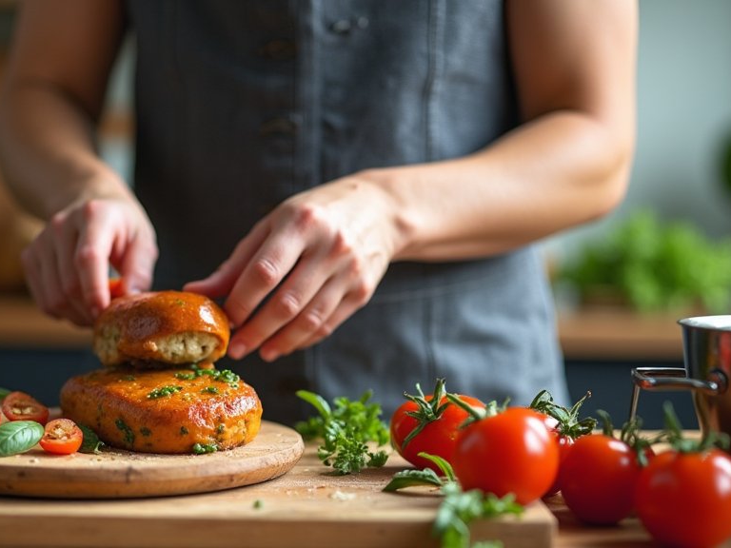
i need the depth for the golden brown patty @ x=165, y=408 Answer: Close to 43.2 inches.
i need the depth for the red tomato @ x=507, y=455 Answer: Close to 39.0 inches.
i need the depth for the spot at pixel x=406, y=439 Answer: Close to 43.5 inches.
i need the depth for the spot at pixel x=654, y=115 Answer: Close to 106.7 inches.
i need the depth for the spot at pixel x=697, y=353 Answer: Close to 40.8 inches.
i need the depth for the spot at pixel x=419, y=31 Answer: Close to 57.0 inches.
